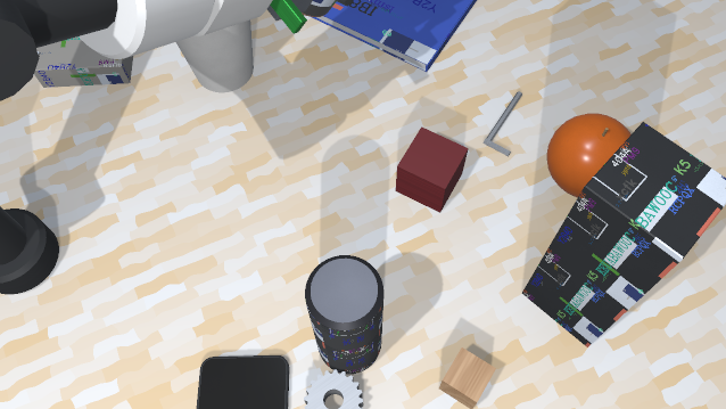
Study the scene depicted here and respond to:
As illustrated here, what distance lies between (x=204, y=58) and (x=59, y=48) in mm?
163

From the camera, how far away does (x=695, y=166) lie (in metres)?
0.420

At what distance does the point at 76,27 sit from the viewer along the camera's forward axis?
0.331 metres

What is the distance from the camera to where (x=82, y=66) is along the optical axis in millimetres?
672

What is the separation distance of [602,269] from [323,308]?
19.3cm

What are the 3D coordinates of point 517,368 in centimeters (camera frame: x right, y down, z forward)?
(12.8, 13.5, 56.4)

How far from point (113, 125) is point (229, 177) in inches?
5.21

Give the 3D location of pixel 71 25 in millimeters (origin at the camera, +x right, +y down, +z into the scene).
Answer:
(-139, -85, 327)

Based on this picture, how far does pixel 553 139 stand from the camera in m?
0.608

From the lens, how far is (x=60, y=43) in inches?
26.96

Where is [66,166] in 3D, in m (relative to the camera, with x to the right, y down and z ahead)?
(-0.281, -0.036, 0.655)

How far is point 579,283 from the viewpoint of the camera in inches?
19.83

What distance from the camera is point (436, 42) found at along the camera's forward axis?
0.702m

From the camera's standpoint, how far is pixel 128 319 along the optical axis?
0.587 metres

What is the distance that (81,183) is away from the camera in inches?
25.45
